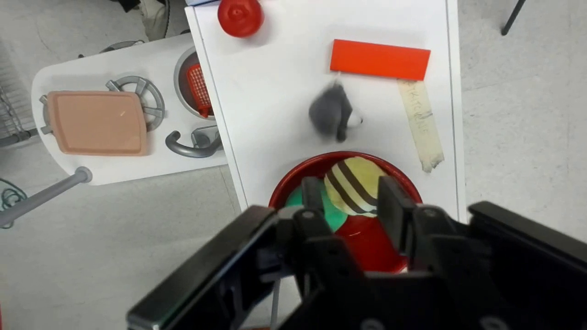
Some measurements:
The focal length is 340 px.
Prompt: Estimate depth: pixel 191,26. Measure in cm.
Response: approx. 34.3 centimeters

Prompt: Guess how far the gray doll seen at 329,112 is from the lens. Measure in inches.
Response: approx. 14.1 inches

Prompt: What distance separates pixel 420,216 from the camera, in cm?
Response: approx. 12.5 centimeters

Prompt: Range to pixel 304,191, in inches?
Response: approx. 6.1 inches

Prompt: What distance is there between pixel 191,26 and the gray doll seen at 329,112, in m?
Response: approx. 0.167 meters

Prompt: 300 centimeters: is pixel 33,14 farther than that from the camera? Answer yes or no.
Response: no

